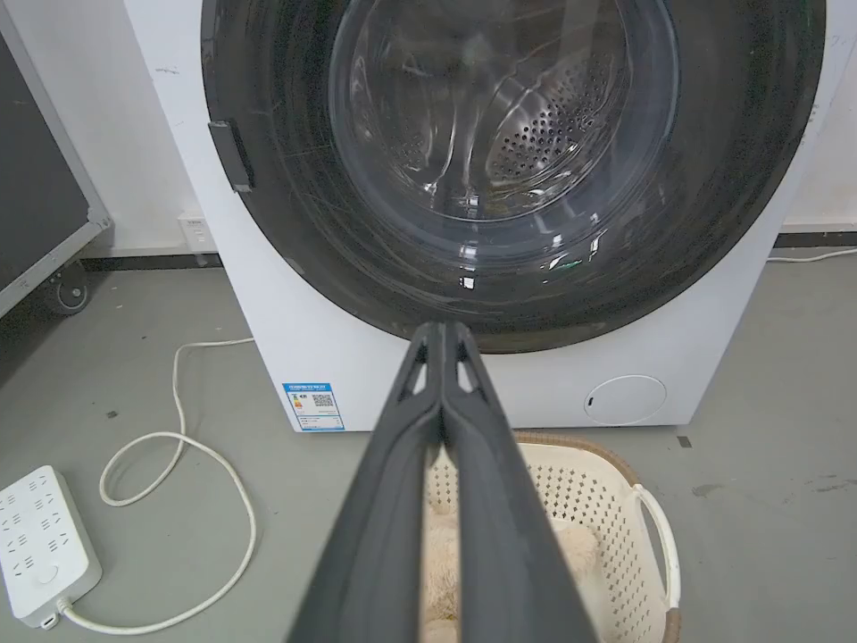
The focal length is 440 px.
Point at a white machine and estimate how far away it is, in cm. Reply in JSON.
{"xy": [503, 166], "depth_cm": 45.5}
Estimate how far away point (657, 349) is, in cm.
55.4
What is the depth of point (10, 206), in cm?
82.1
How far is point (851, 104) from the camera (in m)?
0.850
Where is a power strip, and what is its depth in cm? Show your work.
Pixel: (47, 559)
Edges: (1, 566), (85, 530)
Size in pixels = sqrt((85 - 1)**2 + (566 - 530)**2) = 91 px
True size ~ 11.0 cm
Distance from the camera = focal length * true size / size in pixels = 440 * 11.0 / 91 = 53.2 cm
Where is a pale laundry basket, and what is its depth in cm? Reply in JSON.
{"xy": [590, 492], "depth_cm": 51.8}
